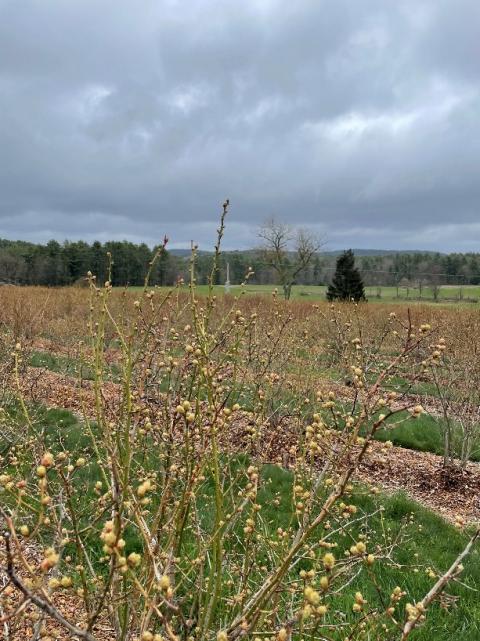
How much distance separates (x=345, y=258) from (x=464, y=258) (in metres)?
39.5

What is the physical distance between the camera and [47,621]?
2.88 m

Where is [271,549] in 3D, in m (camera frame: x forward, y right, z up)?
(2.37, 0.15, -1.09)

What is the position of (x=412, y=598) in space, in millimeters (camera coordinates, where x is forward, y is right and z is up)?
(3977, 1373, -2212)

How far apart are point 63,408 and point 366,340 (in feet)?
24.5

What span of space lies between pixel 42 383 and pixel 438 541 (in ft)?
22.2

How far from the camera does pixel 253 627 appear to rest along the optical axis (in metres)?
1.57

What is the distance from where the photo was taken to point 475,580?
4.50m

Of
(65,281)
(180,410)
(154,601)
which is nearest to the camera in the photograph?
(154,601)

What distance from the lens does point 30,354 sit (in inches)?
411

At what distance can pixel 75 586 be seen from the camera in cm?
341

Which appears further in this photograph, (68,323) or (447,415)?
(68,323)

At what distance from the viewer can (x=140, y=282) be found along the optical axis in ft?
105

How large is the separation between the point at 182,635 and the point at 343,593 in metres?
2.44

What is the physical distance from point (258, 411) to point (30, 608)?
2035 mm

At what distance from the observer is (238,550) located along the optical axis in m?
4.27

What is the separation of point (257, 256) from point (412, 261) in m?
24.1

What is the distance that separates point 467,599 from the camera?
411 centimetres

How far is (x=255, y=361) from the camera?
26.5 ft

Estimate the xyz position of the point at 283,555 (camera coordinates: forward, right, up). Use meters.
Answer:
(1.89, 0.16, -0.89)

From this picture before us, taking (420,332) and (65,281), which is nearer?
(420,332)

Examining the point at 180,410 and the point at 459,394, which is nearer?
the point at 180,410

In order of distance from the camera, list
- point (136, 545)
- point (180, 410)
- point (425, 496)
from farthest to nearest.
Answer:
point (425, 496) > point (136, 545) > point (180, 410)
